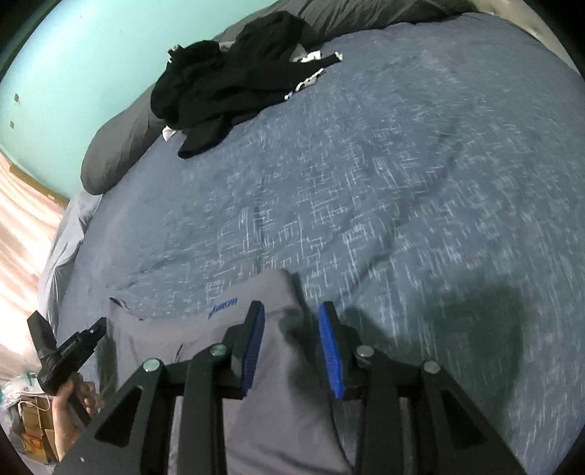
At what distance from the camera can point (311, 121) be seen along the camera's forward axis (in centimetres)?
25.6

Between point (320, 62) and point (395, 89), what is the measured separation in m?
0.227

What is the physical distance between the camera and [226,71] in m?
0.361

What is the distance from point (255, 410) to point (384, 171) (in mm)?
211

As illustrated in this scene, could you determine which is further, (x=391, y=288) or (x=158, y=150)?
(x=158, y=150)

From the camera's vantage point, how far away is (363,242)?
15.3 centimetres

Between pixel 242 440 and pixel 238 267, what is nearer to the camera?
pixel 242 440

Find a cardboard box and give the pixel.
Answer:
(33,430)

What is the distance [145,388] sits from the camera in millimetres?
52

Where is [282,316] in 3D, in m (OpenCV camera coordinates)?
(-0.006, 0.043, 0.140)

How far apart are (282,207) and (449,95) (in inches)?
9.64

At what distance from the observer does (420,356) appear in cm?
10.7

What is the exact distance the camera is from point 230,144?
330 millimetres

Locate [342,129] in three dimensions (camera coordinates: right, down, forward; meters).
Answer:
(0.057, -0.136, 0.221)

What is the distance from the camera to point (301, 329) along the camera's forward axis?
141 mm

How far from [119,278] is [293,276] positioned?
358 millimetres

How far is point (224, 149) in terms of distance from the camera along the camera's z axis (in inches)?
13.05

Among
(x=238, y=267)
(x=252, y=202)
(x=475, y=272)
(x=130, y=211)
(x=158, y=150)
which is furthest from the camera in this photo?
(x=158, y=150)
